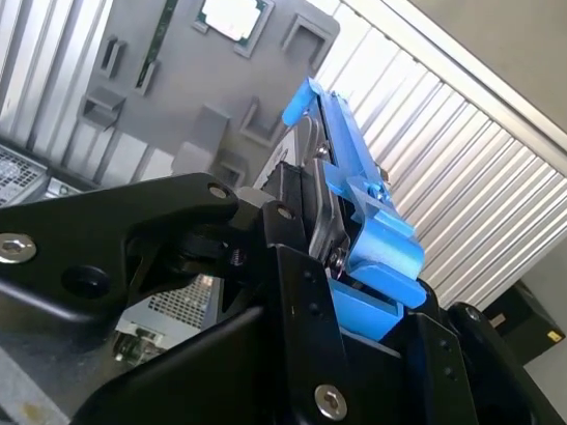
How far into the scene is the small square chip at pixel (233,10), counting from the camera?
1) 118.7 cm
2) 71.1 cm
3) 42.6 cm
3
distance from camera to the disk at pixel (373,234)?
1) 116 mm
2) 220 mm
1
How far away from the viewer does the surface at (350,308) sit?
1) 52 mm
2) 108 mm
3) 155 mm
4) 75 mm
2
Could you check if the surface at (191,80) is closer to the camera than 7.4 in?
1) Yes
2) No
2
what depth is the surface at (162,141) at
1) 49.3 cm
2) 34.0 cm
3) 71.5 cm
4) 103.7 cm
1
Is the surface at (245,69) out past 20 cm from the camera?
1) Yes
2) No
1
